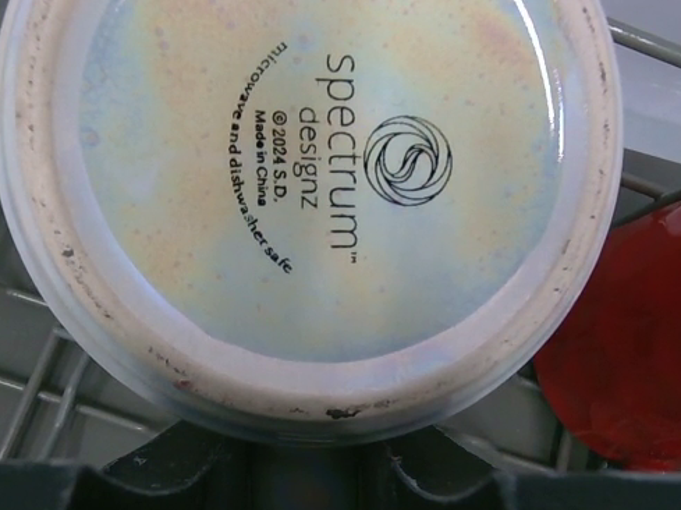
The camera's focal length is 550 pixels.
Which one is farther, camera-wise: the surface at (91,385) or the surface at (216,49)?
The surface at (91,385)

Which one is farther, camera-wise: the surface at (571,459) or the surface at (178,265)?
The surface at (571,459)

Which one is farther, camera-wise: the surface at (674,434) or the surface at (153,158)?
The surface at (674,434)

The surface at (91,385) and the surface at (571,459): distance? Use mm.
Approx. 174 mm

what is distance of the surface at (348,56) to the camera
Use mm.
Approx. 78 mm

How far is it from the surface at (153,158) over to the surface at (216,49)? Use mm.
Approx. 17 mm

